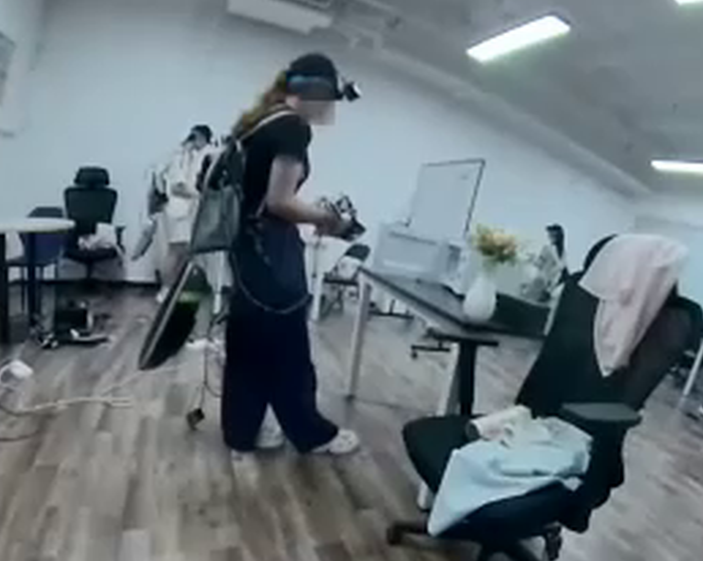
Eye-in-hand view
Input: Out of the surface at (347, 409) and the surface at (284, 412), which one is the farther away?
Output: The surface at (347, 409).
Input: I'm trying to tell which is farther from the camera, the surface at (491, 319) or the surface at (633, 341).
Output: The surface at (491, 319).
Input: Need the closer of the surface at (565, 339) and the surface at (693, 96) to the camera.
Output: The surface at (565, 339).
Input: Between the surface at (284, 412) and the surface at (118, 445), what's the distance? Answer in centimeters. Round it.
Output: 72 centimeters.
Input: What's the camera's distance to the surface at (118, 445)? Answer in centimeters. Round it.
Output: 165 centimeters.
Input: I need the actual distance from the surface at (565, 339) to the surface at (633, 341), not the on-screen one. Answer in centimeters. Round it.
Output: 26 centimeters.
